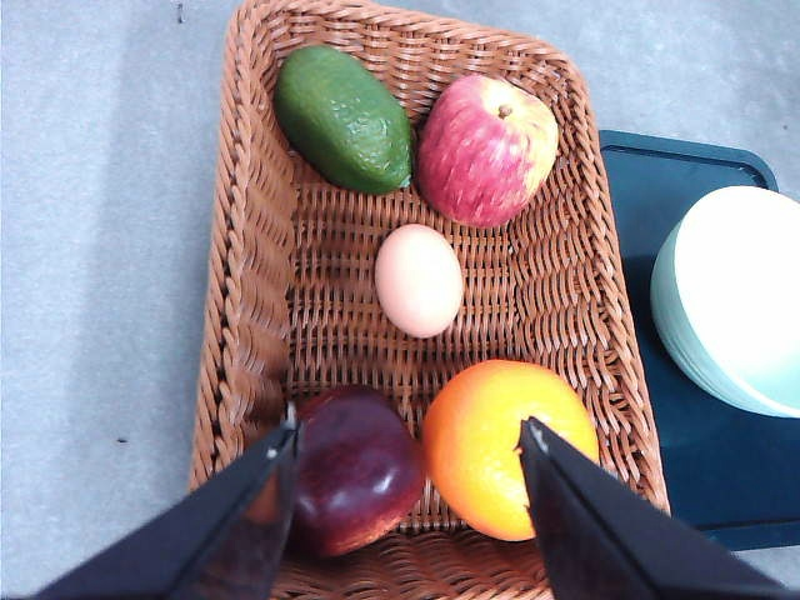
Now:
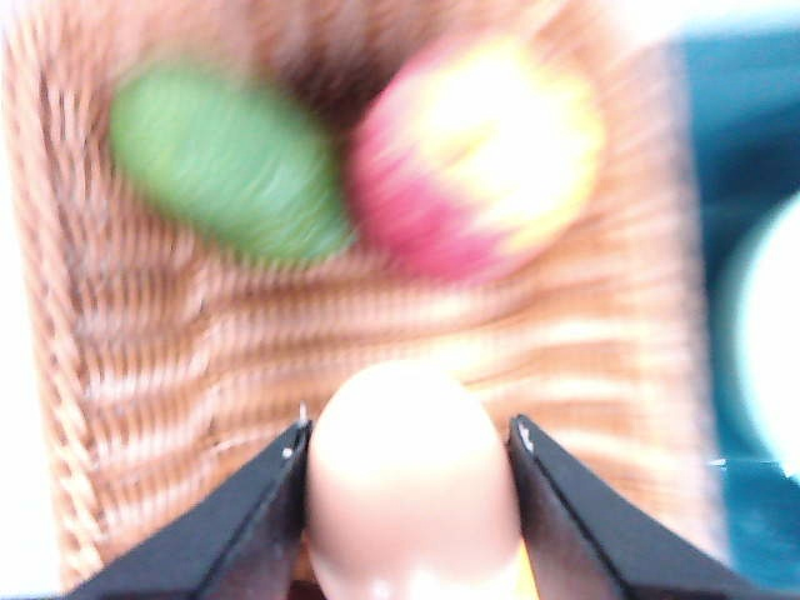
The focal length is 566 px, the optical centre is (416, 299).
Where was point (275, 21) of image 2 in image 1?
[384, 47]
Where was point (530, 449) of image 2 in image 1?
on the gripper
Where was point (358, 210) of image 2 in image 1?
[425, 147]
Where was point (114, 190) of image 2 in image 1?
[264, 115]
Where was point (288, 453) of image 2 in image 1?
on the gripper
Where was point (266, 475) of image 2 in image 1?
on the gripper
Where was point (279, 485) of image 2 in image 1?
on the gripper
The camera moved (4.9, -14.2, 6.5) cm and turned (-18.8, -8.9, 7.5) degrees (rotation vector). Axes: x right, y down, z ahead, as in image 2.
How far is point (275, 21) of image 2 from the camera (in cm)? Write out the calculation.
Same point in image 1: (384, 47)
Lens distortion: small
With the camera's turn undone = (384, 47) rotated by (18.8, 8.9, -7.5) degrees = (421, -222)
Parallax in y = -222 − 21 = -243 px
Pixels from centre = -222 − 299 = -521 px
Depth = (focal length × move down − pixels from centre × move ahead) ÷ parallax = (566 × (-14.2) − (-521) × 6.5) ÷ (-243) = (-8037.2 − (-3386.5)) ÷ (-243) = -4650.7 ÷ (-243) = 19.1 cm
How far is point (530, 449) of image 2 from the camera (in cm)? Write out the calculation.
Same point in image 1: it moves with the camera, so can't triangulate
Estimated depth ≈ 10.8 cm
